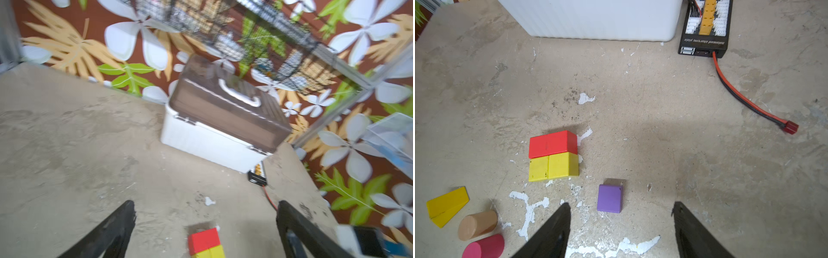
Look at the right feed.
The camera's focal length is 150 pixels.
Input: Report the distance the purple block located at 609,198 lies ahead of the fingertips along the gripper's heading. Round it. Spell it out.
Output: Seven centimetres
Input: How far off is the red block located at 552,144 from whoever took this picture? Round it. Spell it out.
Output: Twenty-one centimetres
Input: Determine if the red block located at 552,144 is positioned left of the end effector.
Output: Yes
